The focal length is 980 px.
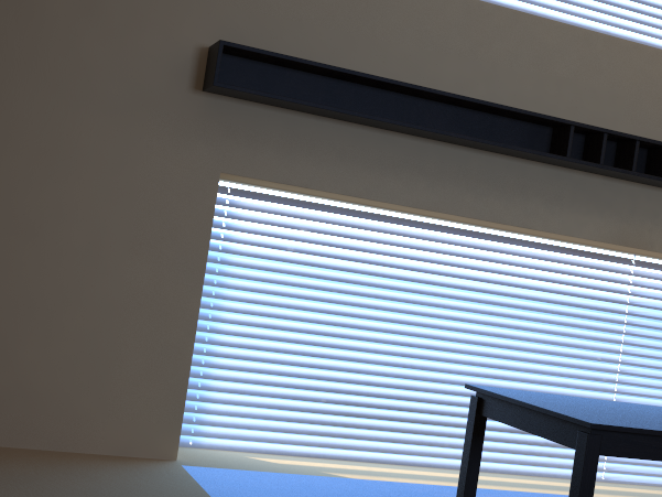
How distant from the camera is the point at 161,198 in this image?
458cm

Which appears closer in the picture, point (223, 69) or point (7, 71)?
point (7, 71)

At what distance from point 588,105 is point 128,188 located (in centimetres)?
259

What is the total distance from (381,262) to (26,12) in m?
2.26

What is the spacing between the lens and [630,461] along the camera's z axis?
6040 millimetres

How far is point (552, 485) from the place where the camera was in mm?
5568

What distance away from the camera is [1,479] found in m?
3.77

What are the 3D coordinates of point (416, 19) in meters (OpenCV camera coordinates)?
(0.44, -1.18, 5.05)

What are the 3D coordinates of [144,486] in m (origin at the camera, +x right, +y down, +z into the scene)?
(-0.77, 0.99, 4.03)

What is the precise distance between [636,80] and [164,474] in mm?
3367

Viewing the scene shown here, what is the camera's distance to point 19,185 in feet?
14.3

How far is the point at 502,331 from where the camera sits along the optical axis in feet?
18.7

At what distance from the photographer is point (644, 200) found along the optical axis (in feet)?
18.4

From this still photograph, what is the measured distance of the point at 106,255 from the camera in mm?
4498

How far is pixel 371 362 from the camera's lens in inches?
212

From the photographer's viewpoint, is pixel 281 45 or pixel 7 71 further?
pixel 281 45

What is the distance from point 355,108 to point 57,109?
1.45m

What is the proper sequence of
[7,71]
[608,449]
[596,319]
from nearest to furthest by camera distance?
[608,449], [7,71], [596,319]

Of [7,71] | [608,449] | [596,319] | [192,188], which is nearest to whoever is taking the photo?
[608,449]

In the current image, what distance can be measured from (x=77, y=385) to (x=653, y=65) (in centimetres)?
361

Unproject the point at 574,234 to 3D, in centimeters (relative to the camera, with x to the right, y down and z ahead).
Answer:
(134, -8, 543)

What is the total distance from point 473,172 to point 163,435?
2.10 metres
